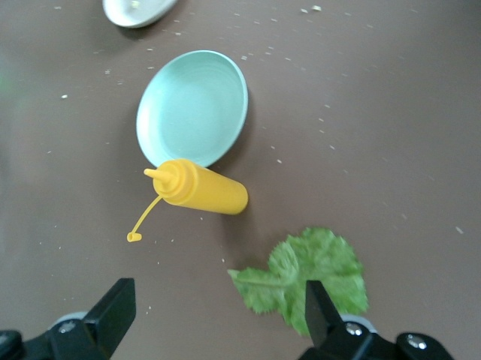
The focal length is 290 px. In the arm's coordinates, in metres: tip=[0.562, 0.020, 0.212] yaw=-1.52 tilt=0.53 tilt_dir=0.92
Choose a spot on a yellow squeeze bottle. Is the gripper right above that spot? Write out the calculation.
Yellow squeeze bottle: at (184, 184)
Going straight down, the gripper lands at: (304, 263)
Gap right in the image ≈ -0.075 m
Gap up in the image ≈ 0.080 m
Image right, in the arm's axes = (cos(yaw), sin(yaw)) = (cos(-1.52), sin(-1.52)) = (0.051, -0.999)
Image up, in the arm's axes = (-sin(yaw), cos(yaw)) = (0.999, 0.051)
Move = gap right × image right + gap up × image up = -0.075 × (0.051, -0.999) + 0.080 × (0.999, 0.051) = (0.076, 0.079) m
Target = tip + move = (0.562, 0.020) + (0.076, 0.079) = (0.638, 0.099) m
Distance to move = √(0.076² + 0.079²) = 0.110 m
Lined up (within 0.02 m)? 0.110 ≥ 0.02, so no
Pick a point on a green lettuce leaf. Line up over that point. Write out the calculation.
Green lettuce leaf: at (316, 255)
Going straight down, the gripper lands at: (304, 263)
Gap right in the image ≈ 0.016 m
Gap up in the image ≈ 0.009 m
Image right, in the arm's axes = (cos(yaw), sin(yaw)) = (cos(-1.52), sin(-1.52)) = (0.051, -0.999)
Image up, in the arm's axes = (-sin(yaw), cos(yaw)) = (0.999, 0.051)
Move = gap right × image right + gap up × image up = 0.016 × (0.051, -0.999) + 0.009 × (0.999, 0.051) = (0.010, -0.016) m
Target = tip + move = (0.562, 0.020) + (0.010, -0.016) = (0.572, 0.004) m
Distance to move = √(0.010² + (-0.016)²) = 0.019 m
Already lined up (within 0.02 m)? 0.019 < 0.02, so yes
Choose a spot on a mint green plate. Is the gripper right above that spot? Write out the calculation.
Mint green plate: at (192, 108)
Going straight down, the gripper lands at: (304, 263)
Gap right in the image ≈ -0.163 m
Gap up in the image ≈ 0.239 m
Image right, in the arm's axes = (cos(yaw), sin(yaw)) = (cos(-1.52), sin(-1.52)) = (0.051, -0.999)
Image up, in the arm's axes = (-sin(yaw), cos(yaw)) = (0.999, 0.051)
Move = gap right × image right + gap up × image up = -0.163 × (0.051, -0.999) + 0.239 × (0.999, 0.051) = (0.230, 0.175) m
Target = tip + move = (0.562, 0.020) + (0.230, 0.175) = (0.792, 0.195) m
Distance to move = √(0.230² + 0.175²) = 0.289 m
Lined up (within 0.02 m)? 0.289 ≥ 0.02, so no
